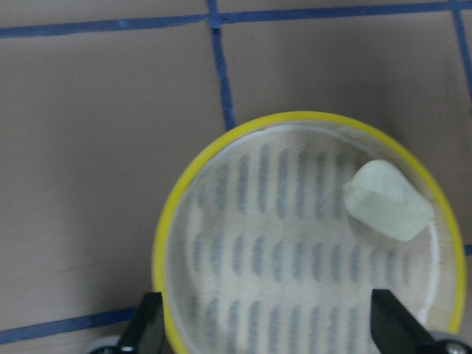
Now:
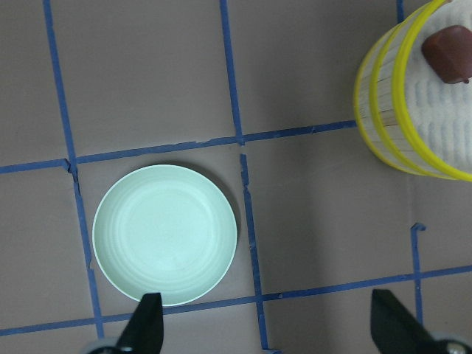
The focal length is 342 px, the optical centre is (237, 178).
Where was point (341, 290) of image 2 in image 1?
out of view
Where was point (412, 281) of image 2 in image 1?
out of view
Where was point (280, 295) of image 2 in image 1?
out of view
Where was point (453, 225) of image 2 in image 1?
out of view
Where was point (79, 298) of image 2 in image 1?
out of view
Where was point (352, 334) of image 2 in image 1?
out of view
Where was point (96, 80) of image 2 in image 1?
out of view
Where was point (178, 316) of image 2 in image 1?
out of view
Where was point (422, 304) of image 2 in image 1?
out of view
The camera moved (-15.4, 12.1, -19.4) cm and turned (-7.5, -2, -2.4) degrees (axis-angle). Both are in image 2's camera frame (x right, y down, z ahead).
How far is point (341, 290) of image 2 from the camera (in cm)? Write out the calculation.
In image 1: out of view, so can't triangulate
Estimated depth ~ 52.1 cm
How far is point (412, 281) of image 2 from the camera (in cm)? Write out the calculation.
In image 1: out of view, so can't triangulate
Estimated depth ~ 52.3 cm
